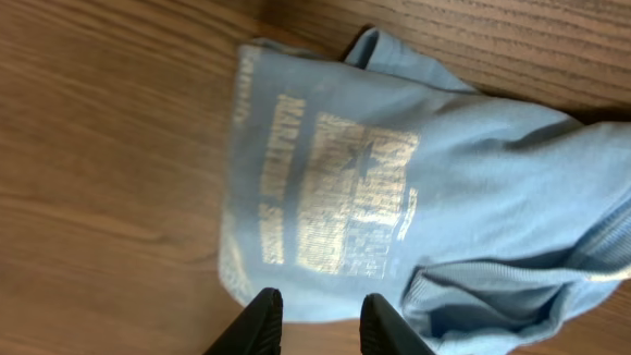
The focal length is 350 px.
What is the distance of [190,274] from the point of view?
273 mm

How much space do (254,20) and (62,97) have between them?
122mm

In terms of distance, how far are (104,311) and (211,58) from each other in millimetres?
251

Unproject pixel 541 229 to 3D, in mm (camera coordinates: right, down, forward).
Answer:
(112, 26, 170)

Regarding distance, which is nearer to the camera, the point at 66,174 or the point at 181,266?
the point at 66,174

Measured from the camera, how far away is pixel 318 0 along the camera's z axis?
167 millimetres

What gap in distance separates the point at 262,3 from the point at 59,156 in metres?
0.163

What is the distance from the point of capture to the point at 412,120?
160 millimetres

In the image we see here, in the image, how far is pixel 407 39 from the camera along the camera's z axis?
0.566 feet

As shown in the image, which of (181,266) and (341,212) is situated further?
(181,266)

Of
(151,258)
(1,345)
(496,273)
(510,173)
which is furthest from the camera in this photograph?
(1,345)

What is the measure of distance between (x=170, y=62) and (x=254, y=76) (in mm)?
50

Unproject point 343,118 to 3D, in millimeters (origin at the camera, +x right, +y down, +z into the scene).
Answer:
(13, -27, 163)

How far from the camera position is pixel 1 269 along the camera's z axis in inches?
11.29

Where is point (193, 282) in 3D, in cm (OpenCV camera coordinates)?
(-9.6, 8.3, 27.8)

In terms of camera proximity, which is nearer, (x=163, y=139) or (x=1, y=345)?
(x=163, y=139)

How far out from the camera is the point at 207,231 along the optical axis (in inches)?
9.79

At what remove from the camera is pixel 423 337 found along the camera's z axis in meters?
0.195

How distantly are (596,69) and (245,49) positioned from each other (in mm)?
175

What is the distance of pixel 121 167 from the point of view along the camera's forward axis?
0.226 metres

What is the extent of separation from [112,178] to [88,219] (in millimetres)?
46

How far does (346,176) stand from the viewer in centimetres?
16.3

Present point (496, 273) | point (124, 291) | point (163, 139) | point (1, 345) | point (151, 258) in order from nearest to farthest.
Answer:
point (496, 273)
point (163, 139)
point (151, 258)
point (124, 291)
point (1, 345)
